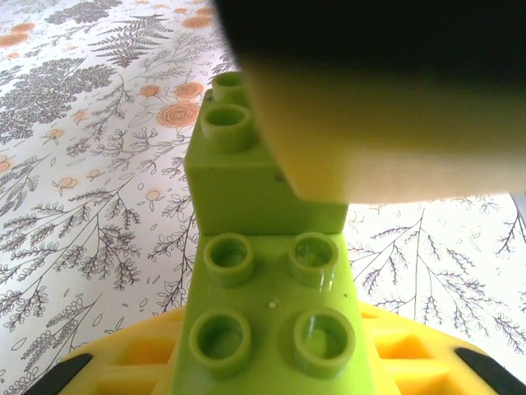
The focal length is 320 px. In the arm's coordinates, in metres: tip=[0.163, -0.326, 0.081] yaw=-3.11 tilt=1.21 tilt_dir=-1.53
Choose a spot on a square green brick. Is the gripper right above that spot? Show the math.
Square green brick: pixel (246, 177)
Where the gripper would land: (272, 315)
Gap right in the picture ≈ -0.003 m
Gap up in the picture ≈ 0.004 m
Picture right, in the arm's axes = (cos(yaw), sin(yaw)) = (cos(-3.11), sin(-3.11)) = (-1.000, -0.032)
Picture up, in the arm's axes = (-sin(yaw), cos(yaw)) = (0.032, -1.000)
Move = gap right * picture right + gap up * picture up = -0.003 * (-1.000, -0.032) + 0.004 * (0.032, -1.000) = (0.003, -0.004) m
Target = tip + move = (0.163, -0.326) + (0.003, -0.004) = (0.166, -0.330) m
Distance to move = sqrt(0.003^2 + (-0.004)^2) = 0.005 m
Lined up (within 0.02 m)? 0.005 < 0.02, so yes
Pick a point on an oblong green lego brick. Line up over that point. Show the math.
Oblong green lego brick: pixel (267, 317)
Where the gripper would land: (272, 315)
Gap right in the picture ≈ 0.000 m
Gap up in the picture ≈ -0.016 m
Picture right, in the arm's axes = (cos(yaw), sin(yaw)) = (cos(-3.11), sin(-3.11)) = (-1.000, -0.032)
Picture up, in the arm's axes = (-sin(yaw), cos(yaw)) = (0.032, -1.000)
Move = gap right * picture right + gap up * picture up = 0.000 * (-1.000, -0.032) + (-0.016) * (0.032, -1.000) = (-0.001, 0.016) m
Target = tip + move = (0.163, -0.326) + (-0.001, 0.016) = (0.162, -0.310) m
Distance to move = sqrt((-0.001)^2 + 0.016^2) = 0.016 m
Lined up before moving (within 0.02 m)? 0.016 < 0.02, so yes
